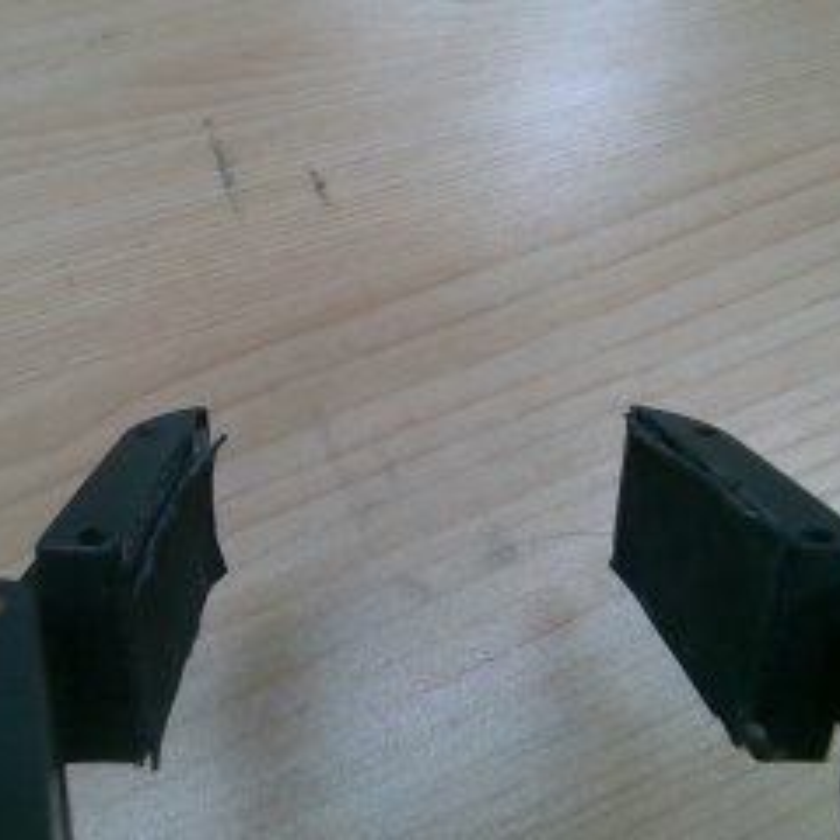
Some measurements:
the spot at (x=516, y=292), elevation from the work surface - 0.0 centimeters
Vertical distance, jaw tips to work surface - 2.6 centimeters
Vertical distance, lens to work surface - 12.6 centimeters
